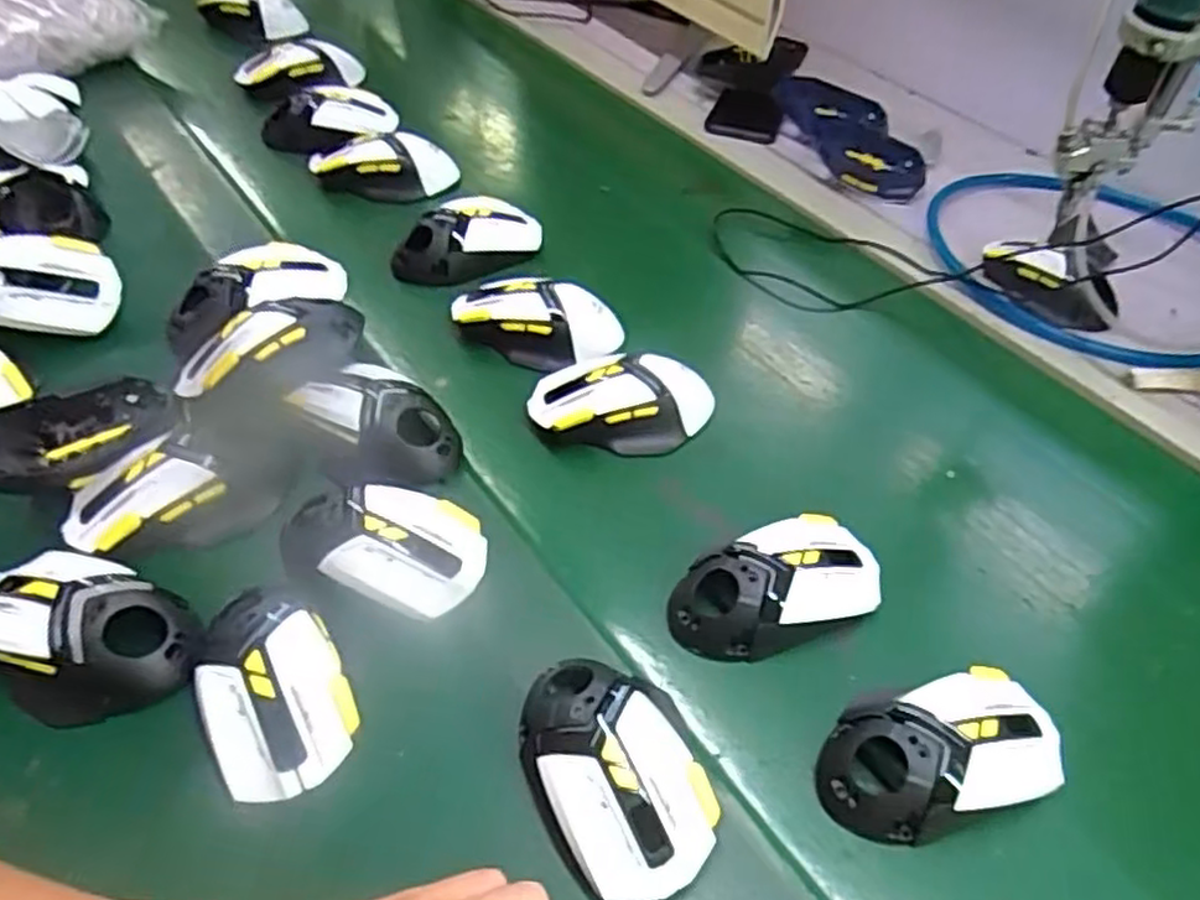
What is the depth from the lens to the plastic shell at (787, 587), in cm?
45.2
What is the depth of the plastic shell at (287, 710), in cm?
39.1
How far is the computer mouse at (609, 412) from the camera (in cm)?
53.8
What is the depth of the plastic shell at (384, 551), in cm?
44.8
